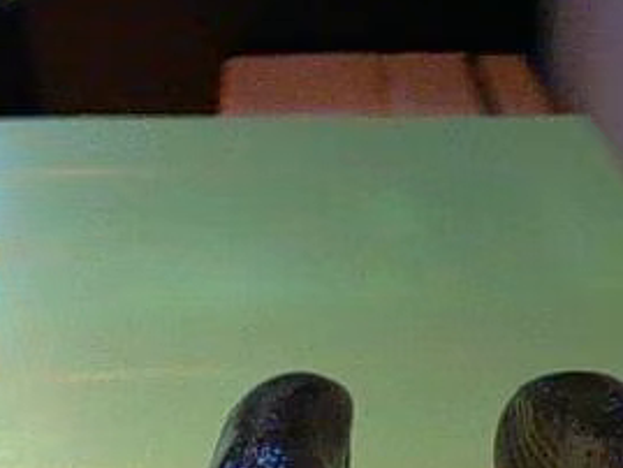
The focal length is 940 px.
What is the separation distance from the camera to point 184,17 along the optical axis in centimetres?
95.6

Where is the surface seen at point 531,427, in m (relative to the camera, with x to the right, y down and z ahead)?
(0.022, 0.020, 0.092)

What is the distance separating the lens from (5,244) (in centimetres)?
51.3

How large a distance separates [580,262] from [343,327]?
140 millimetres

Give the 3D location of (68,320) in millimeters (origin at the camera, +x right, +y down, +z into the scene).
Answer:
(-117, 43, 458)

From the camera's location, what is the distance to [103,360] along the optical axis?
17.07 inches

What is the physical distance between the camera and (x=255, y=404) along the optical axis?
0.304ft

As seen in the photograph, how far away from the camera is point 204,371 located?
425 millimetres

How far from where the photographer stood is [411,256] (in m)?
0.503

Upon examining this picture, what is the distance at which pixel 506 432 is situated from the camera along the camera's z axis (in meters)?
0.098

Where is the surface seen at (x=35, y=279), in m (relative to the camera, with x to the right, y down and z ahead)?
(-0.140, 0.024, 0.487)

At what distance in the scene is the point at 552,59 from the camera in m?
0.913

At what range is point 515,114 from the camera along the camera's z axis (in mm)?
850
